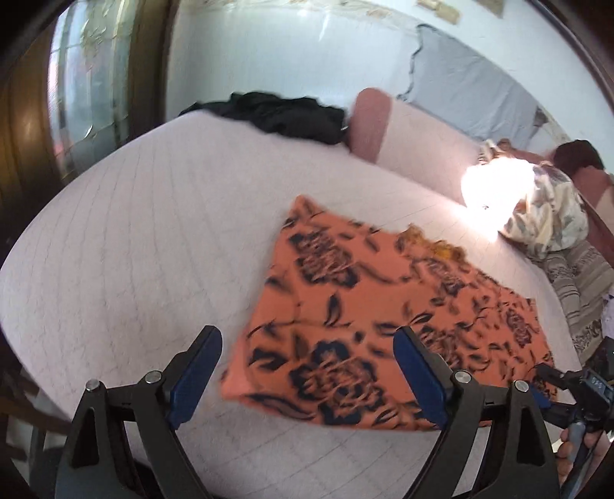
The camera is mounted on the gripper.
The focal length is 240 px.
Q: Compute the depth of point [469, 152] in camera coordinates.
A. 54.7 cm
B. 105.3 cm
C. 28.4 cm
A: A.
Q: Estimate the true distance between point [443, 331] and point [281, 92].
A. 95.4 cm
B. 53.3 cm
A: A.
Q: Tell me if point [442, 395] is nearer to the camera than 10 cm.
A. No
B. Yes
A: B.
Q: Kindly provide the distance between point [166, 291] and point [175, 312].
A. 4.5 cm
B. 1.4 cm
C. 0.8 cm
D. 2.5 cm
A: D.
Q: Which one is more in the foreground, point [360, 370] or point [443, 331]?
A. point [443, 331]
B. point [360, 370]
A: B.
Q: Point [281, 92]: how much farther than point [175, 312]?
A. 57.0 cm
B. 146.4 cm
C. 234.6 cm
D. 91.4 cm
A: A.
